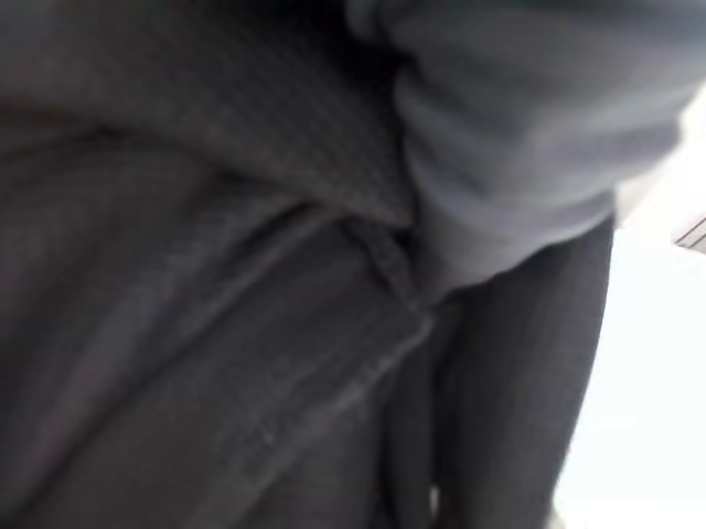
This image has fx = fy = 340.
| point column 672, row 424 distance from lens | 32.4 cm |
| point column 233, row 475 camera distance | 9.5 cm |
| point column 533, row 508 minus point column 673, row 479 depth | -17.8 cm |
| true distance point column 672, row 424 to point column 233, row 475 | 41.4 cm |
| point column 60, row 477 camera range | 8.2 cm |
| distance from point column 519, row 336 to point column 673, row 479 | 33.4 cm |
